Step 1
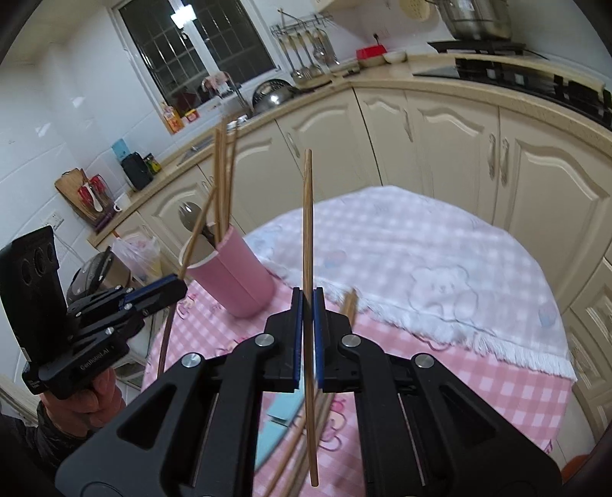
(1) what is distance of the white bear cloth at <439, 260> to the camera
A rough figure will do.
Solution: Around 9 inches.
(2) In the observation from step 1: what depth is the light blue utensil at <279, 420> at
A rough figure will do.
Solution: Roughly 7 inches.
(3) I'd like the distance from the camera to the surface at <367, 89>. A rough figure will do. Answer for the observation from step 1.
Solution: It's 36 inches away.
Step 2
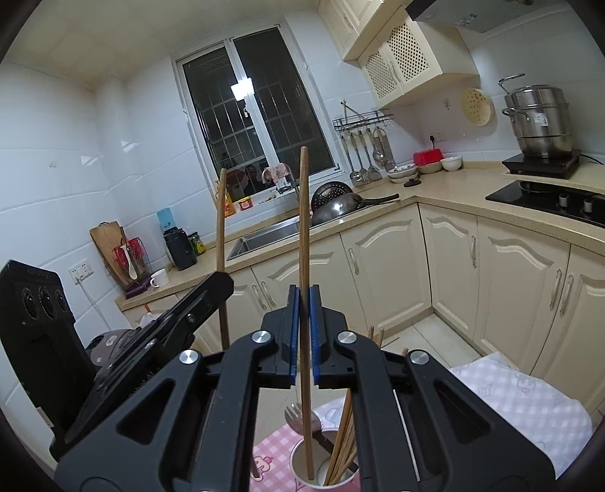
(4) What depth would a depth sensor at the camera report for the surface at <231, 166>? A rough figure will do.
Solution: Roughly 61 inches from the viewpoint.
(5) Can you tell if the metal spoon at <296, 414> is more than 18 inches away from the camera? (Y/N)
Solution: N.
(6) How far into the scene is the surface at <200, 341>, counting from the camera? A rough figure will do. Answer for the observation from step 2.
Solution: Maybe 43 inches.
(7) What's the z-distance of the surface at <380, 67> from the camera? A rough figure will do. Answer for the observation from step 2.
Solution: 46 inches from the camera.
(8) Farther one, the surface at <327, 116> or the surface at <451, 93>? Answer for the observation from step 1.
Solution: The surface at <327, 116> is further away.
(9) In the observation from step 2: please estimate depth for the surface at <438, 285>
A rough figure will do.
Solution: 44 inches or so.
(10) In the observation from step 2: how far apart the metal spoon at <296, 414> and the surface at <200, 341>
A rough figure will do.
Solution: Just about 44 inches.
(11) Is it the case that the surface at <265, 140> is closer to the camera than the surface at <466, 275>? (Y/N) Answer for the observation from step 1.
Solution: N.
